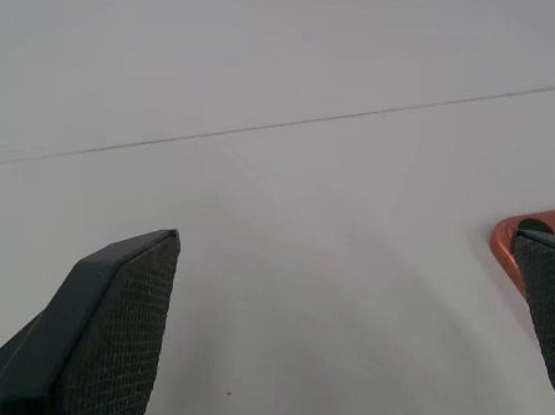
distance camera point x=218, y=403 12.7 cm
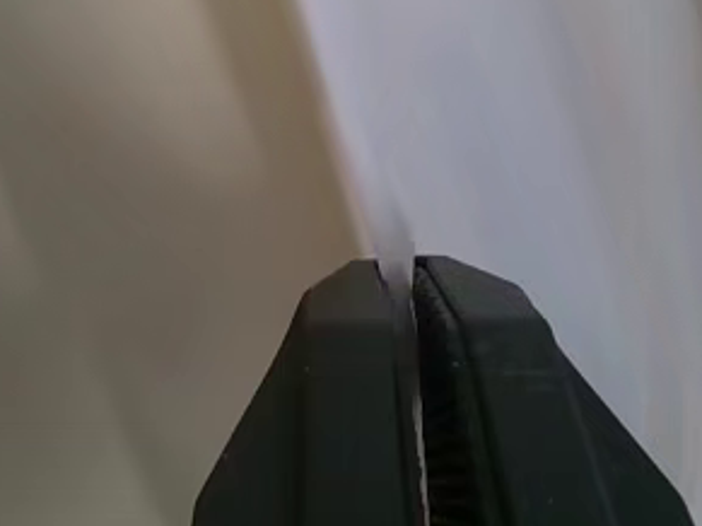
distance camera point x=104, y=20 10.8 cm
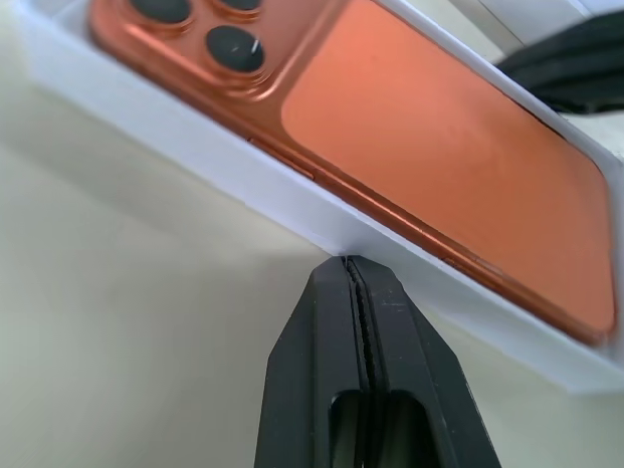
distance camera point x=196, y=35 8.5 cm
